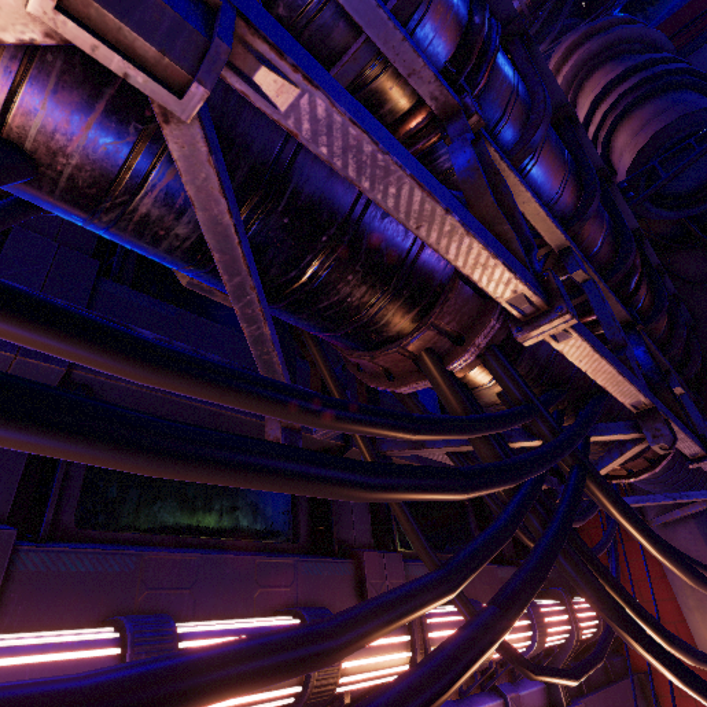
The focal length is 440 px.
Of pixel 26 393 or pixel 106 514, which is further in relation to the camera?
pixel 106 514

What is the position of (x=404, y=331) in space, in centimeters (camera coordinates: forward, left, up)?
(299, -34, 16)

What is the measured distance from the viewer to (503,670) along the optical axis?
752 centimetres

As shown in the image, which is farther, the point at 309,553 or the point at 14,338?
the point at 309,553

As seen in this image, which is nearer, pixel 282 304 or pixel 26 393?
pixel 26 393

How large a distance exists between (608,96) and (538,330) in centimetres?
1183

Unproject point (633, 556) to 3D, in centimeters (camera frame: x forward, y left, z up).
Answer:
(1267, -789, -570)

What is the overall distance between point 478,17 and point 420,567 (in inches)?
287

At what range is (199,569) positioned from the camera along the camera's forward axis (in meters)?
4.66

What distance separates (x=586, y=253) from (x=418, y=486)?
237 inches

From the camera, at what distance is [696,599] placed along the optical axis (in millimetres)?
8732

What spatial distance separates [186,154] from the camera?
1.39 metres

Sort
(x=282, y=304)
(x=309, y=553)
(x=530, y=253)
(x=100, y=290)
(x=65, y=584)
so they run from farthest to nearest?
(x=309, y=553) > (x=100, y=290) > (x=65, y=584) > (x=530, y=253) > (x=282, y=304)

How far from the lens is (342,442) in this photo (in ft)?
23.4

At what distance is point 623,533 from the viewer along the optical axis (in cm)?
1300

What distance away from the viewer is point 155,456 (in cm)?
94

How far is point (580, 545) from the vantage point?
404 centimetres

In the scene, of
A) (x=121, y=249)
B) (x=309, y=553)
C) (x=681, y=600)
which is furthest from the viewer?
(x=681, y=600)

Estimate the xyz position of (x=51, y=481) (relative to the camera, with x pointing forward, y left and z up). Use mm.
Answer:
(4413, 3033, -1272)

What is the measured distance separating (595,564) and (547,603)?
5667 mm

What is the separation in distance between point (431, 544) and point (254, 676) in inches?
329

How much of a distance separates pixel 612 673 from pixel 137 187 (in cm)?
1429

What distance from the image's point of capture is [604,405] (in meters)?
4.94
